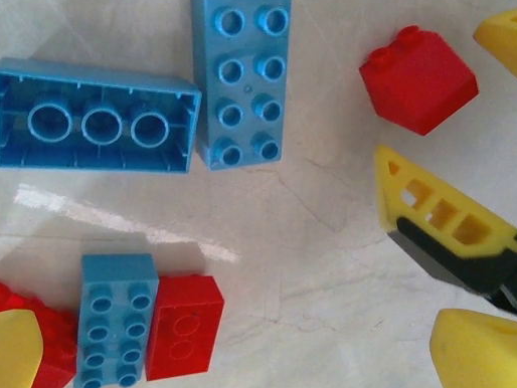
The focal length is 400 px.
In the picture, if the flipped blue brick @ <93, 130> slid a little to the right, would the sideways gap between the flipped blue brick @ <93, 130> and the flat red brick @ <183, 326> widen?
A. yes
B. no
=> B
If the smaller blue brick @ <117, 335> got shoved toward the studs-up blue brick @ <243, 80>, would it move to the right from the camera's view?
A. yes
B. no
=> A
If the picture were gradually cropped from its left side, which of the flat red brick @ <183, 326> or the flipped blue brick @ <93, 130> would survive longer?
A. the flipped blue brick
B. the flat red brick
=> B
If this photo were rotated 180 degrees, would the studs-up blue brick @ <243, 80> end up to the left or right of the smaller blue brick @ <117, 335>?
A. left
B. right
=> A
If pixel rows were numbered from the bottom of the photo upward, which of the studs-up blue brick @ <243, 80> or the flat red brick @ <183, 326> would sit on a lower-numbered row?
A. the studs-up blue brick
B. the flat red brick
=> B
